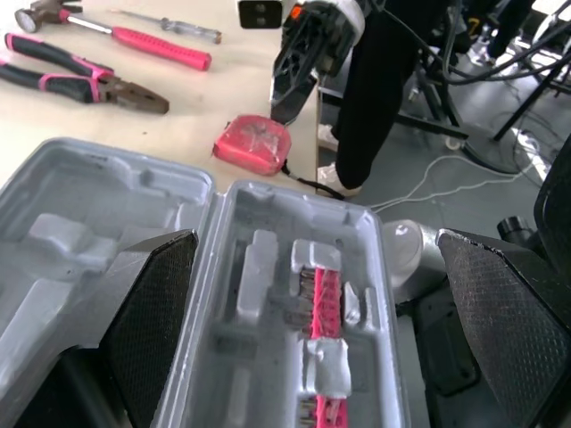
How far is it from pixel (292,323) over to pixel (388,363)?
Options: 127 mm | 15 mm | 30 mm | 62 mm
62 mm
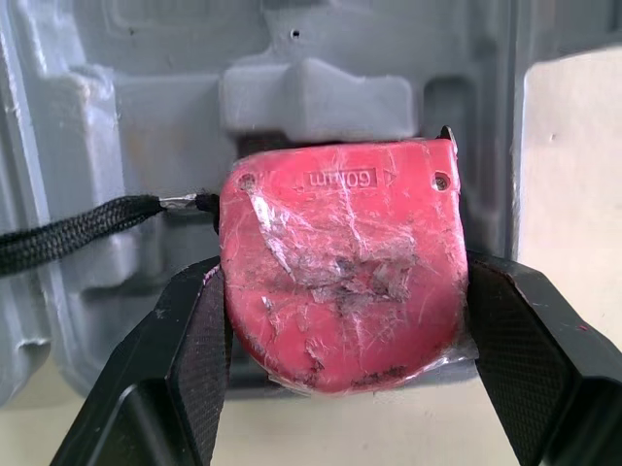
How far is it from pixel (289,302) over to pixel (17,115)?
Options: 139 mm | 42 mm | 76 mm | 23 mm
76 mm
